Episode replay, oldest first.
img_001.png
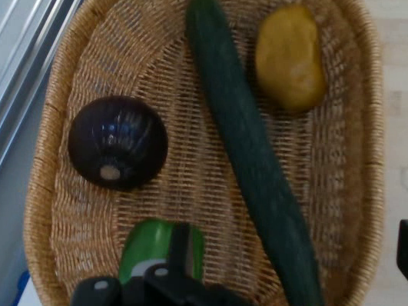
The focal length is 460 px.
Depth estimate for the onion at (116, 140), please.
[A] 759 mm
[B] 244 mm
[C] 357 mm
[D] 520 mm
C
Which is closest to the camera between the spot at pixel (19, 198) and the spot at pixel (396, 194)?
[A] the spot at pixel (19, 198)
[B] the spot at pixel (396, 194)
B
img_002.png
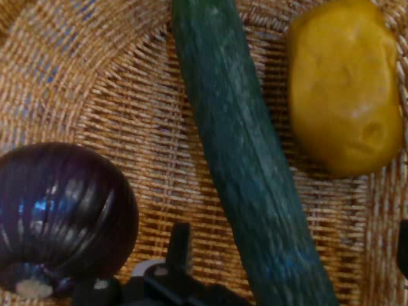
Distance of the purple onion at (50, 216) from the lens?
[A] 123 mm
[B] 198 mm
B
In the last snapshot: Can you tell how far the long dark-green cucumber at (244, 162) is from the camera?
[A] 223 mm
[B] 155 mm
A
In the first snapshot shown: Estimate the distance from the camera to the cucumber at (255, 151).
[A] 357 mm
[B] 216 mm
A
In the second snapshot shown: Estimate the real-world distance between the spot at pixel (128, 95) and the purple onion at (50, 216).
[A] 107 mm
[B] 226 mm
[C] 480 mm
A
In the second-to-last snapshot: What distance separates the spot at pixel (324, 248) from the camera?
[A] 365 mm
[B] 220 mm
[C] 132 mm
A
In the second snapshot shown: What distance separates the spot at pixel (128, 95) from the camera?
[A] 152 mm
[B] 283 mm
B
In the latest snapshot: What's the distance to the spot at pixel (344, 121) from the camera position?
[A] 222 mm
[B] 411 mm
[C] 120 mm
A
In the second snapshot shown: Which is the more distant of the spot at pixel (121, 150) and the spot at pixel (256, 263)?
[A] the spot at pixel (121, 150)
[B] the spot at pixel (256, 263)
A
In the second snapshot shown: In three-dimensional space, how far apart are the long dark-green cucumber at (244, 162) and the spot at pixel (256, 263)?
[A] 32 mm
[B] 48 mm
B
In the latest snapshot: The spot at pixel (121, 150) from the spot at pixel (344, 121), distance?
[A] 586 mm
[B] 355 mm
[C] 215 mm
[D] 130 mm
D
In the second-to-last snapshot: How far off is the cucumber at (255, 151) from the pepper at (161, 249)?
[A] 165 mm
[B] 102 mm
B
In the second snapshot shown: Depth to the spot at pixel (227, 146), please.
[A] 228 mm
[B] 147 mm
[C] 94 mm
A
